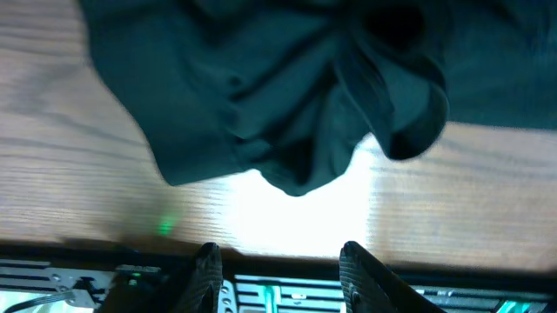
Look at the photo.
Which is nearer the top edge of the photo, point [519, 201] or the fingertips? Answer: point [519, 201]
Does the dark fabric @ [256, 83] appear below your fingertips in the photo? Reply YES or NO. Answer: NO
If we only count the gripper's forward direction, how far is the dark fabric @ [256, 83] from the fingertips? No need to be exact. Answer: ~5 inches
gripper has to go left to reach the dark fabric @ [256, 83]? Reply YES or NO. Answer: YES
